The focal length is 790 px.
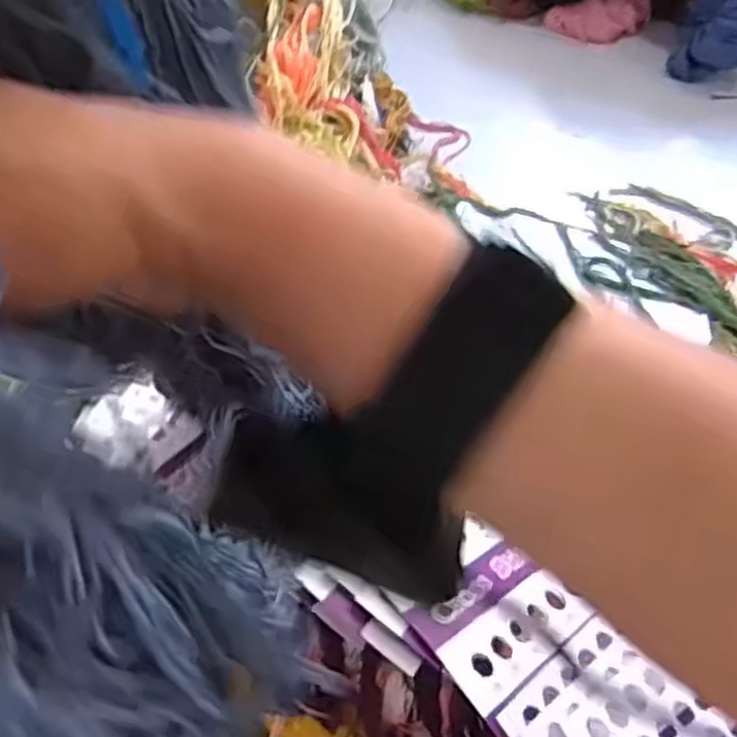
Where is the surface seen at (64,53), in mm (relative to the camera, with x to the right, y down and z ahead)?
(-71, -73, 183)

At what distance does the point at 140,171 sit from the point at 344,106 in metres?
0.552

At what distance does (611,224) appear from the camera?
0.675 metres

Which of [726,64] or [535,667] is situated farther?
[726,64]

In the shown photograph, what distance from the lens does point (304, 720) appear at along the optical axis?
1.437ft

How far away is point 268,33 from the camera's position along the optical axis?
2.326ft

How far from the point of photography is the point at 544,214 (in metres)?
0.655

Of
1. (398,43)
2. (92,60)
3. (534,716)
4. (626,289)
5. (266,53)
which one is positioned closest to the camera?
(92,60)

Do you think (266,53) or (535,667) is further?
(266,53)

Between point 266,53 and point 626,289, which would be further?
point 266,53

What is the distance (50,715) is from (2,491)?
0.120 ft

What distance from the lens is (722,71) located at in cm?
81.5

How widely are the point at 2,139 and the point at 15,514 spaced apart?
8.6cm

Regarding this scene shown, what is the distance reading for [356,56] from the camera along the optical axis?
2.465 feet

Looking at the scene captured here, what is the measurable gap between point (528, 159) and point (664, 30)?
0.257m

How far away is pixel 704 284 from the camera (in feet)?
1.923

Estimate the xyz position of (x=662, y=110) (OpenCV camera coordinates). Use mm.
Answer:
(297, -261, 807)

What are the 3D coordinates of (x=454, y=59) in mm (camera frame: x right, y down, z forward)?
(93, -334, 858)

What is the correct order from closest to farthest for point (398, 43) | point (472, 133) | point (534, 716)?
point (534, 716), point (472, 133), point (398, 43)

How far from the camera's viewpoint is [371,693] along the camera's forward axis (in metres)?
0.411

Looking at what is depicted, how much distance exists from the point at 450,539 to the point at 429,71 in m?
0.727

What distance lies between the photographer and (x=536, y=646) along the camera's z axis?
378 millimetres

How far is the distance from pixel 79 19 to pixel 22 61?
18mm
